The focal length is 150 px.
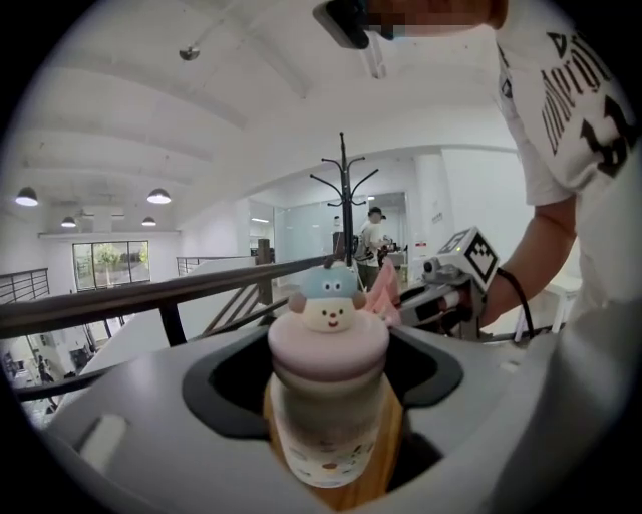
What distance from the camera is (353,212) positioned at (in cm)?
351.0

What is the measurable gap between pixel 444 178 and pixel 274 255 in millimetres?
4049

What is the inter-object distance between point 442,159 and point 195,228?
20.044 feet

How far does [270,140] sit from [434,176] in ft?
8.385

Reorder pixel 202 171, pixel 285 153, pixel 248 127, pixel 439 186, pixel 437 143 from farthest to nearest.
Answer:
pixel 202 171 → pixel 248 127 → pixel 285 153 → pixel 439 186 → pixel 437 143

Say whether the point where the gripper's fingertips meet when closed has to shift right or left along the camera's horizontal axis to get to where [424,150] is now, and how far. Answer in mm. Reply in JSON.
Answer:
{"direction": "right", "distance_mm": 1073}

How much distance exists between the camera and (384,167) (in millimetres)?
3027

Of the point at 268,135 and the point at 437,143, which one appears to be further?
the point at 268,135

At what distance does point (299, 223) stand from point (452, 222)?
11.815ft

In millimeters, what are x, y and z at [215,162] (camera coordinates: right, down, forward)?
(-2703, -2299, 2927)

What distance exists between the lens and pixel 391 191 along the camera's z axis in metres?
3.050

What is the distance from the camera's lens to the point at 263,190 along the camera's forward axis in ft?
7.932

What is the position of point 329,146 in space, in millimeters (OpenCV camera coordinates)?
(64, -1361, 1658)

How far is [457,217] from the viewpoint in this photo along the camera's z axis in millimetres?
1173

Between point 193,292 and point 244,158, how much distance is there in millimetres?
3008

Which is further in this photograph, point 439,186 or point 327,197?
point 327,197

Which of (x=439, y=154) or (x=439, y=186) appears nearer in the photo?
(x=439, y=154)

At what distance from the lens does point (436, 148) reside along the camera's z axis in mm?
1185

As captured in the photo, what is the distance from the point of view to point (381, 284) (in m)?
0.173

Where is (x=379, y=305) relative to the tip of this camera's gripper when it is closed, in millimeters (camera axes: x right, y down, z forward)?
(53, 3, 49)

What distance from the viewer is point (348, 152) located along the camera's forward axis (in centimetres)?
155.9

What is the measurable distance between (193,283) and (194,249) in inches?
211.41

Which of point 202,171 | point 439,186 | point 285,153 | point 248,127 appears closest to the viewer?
point 439,186

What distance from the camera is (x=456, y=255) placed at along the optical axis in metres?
0.160

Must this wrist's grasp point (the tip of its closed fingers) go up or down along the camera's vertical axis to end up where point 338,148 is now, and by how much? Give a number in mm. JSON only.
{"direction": "up", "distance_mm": 1348}

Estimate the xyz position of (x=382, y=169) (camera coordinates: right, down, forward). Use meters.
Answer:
(1.321, -1.947, 3.053)

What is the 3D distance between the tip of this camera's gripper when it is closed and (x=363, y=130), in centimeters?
208.8
